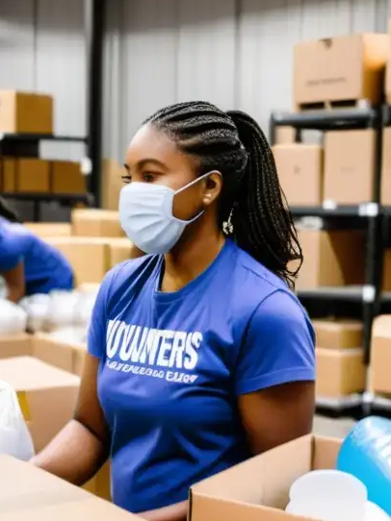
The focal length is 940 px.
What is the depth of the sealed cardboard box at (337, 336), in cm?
616.8
